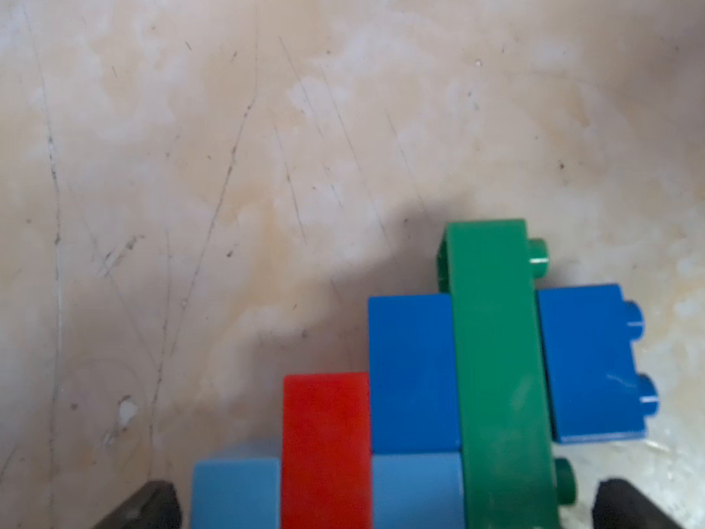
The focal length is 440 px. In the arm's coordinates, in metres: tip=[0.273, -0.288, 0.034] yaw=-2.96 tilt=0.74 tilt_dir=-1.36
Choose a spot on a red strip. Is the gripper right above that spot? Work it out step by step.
Red strip: pixel (325, 467)
Going straight down, the gripper lands at: (382, 504)
Offset right in the image ≈ -0.012 m
Offset up in the image ≈ 0.008 m
Image right, in the arm's axes = (cos(yaw), sin(yaw)) = (cos(-2.96), sin(-2.96)) = (-0.984, -0.181)
Image up, in the arm's axes = (-sin(yaw), cos(yaw)) = (0.181, -0.984)
Move = offset right * image right + offset up * image up = -0.012 * (-0.984, -0.181) + 0.008 * (0.181, -0.984) = (0.013, -0.006) m
New position = tip + move = (0.273, -0.288) + (0.013, -0.006) = (0.286, -0.294) m
Length of the move = sqrt(0.013^2 + (-0.006)^2) = 0.014 m
Lined up (within 0.02 m)? 0.014 < 0.02, so yes
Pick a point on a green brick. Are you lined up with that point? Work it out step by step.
Green brick: pixel (490, 263)
Going straight down, the gripper lands at: (382, 504)
Offset right in the image ≈ 0.025 m
Offset up in the image ≈ 0.049 m
Image right, in the arm's axes = (cos(yaw), sin(yaw)) = (cos(-2.96), sin(-2.96)) = (-0.984, -0.181)
Image up, in the arm's axes = (-sin(yaw), cos(yaw)) = (0.181, -0.984)
Move = offset right * image right + offset up * image up = 0.025 * (-0.984, -0.181) + 0.049 * (0.181, -0.984) = (-0.016, -0.053) m
New position = tip + move = (0.273, -0.288) + (-0.016, -0.053) = (0.257, -0.341) m
Length of the move = sqrt((-0.016)^2 + (-0.053)^2) = 0.055 m
Lined up (within 0.02 m)? 0.055 >= 0.02, so no
